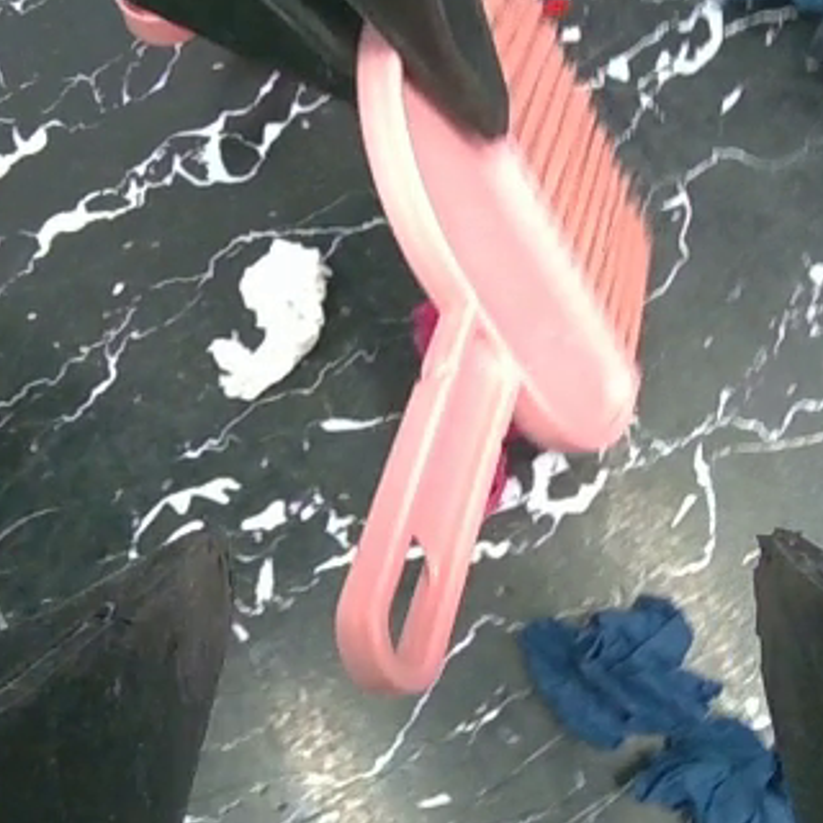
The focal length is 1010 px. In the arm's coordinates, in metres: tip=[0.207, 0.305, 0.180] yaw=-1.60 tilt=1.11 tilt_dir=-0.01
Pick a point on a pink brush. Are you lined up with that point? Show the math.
Pink brush: pixel (520, 232)
Going straight down, the gripper lands at: (516, 619)
Error right in the image ≈ 0.004 m
Error up in the image ≈ 0.081 m
Image right, in the arm's axes = (cos(yaw), sin(yaw)) = (cos(-1.60), sin(-1.60)) = (-0.029, -1.000)
Image up, in the arm's axes = (-sin(yaw), cos(yaw)) = (1.000, -0.029)
Move = error right · image right + error up · image up = 0.004 · (-0.029, -1.000) + 0.081 · (1.000, -0.029) = (0.081, -0.006) m
Goal = tip + move = (0.207, 0.305) + (0.081, -0.006) = (0.288, 0.299) m
Distance to move = √(0.081² + (-0.006)²) = 0.081 m
Lined up (within 0.02 m)? 0.081 ≥ 0.02, so no
